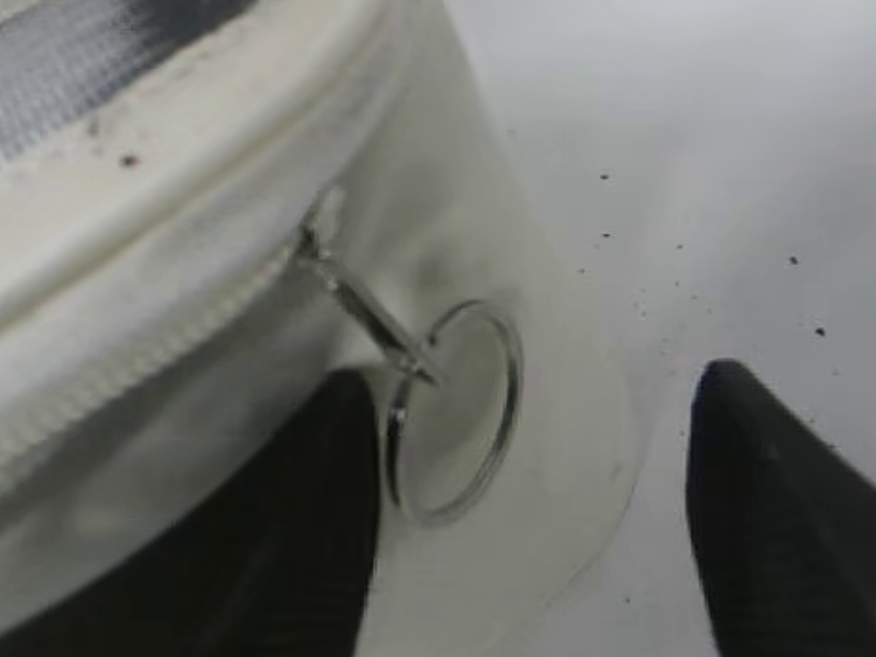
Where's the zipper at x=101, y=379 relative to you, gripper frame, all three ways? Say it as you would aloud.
left by four centimetres, up by three centimetres, back by three centimetres
